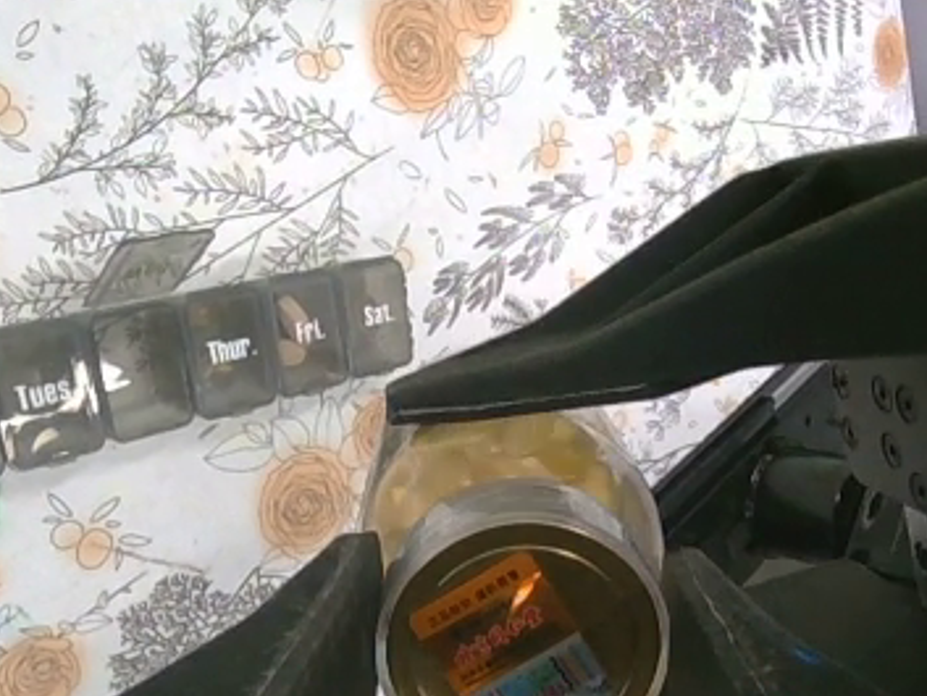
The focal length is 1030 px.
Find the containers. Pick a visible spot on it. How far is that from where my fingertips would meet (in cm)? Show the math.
Where the fingertips would meet: at (524, 567), depth ≈ 14.9 cm
Containers: at (69, 390), depth ≈ 28.7 cm
Ahead = object depth − fingertip depth = 28.7 − 14.9 = 13.8 cm
Right of the fingertips ≈ -12.9 cm
Down from the fingertips ≈ -3.3 cm
Straight-line distance = √(ahead² + right² + down²) = √(13.8² + (-12.9)² + (-3.3)²) = 19.2 cm
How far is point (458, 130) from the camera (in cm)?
39.9
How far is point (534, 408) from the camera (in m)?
0.153
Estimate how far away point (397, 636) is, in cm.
13.4
